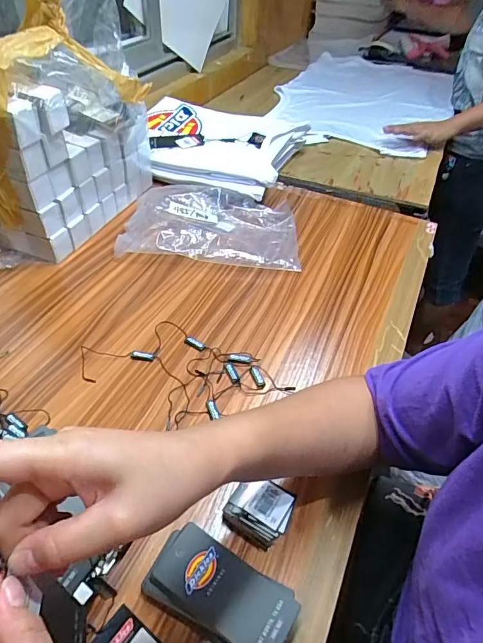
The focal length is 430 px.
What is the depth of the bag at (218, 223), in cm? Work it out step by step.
Edge pixels: (115, 241), (299, 258)
Actual span ≈ 30.4 cm
Apparent span = √((299 − 115)² + (258 − 241)²) = 185 px
Depth = focal length × actual span ÷ apparent span = 430 × 30.4 ÷ 185 = 70.7 cm
